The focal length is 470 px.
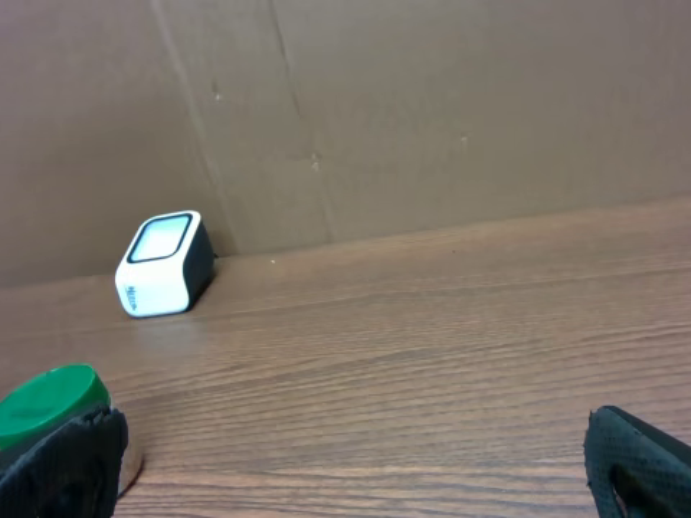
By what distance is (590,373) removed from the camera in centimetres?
33.2

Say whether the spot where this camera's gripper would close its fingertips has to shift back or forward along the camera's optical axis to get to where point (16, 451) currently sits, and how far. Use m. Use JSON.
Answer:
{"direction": "back", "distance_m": 0.022}

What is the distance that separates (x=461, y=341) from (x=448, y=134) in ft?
0.92

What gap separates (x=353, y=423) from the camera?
34.6cm

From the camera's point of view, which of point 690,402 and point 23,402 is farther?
point 23,402

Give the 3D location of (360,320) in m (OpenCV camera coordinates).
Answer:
(0.016, 0.061, 0.469)

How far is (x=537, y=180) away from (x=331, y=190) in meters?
0.26

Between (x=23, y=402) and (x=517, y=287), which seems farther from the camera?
(x=517, y=287)

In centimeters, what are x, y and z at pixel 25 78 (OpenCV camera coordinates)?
(-43.0, -24.3, 63.9)

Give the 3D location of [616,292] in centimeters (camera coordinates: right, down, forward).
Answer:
(24.5, 3.1, 41.0)

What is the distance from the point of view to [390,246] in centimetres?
60.7

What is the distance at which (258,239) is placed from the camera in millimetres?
685

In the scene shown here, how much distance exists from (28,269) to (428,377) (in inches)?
28.98

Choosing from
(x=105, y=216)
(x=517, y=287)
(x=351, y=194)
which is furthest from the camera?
(x=105, y=216)

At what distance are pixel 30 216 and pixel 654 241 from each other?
860mm

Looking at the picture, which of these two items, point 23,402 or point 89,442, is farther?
point 23,402

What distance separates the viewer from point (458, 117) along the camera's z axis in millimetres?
557

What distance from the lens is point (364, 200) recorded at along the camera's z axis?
627mm

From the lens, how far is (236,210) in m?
0.67

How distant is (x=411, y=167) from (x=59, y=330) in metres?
0.49

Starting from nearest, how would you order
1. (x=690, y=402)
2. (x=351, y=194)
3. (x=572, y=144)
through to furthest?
(x=690, y=402)
(x=572, y=144)
(x=351, y=194)

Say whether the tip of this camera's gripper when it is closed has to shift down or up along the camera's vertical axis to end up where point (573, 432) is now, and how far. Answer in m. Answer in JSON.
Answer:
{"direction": "down", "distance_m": 0.077}

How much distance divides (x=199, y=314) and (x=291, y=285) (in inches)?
4.43

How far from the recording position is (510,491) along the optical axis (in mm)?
268

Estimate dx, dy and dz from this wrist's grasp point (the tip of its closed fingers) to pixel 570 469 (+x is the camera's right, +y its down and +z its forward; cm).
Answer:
(13.0, 9.1, 17.5)

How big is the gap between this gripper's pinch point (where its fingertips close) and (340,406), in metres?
0.28

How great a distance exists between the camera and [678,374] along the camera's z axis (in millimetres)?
312
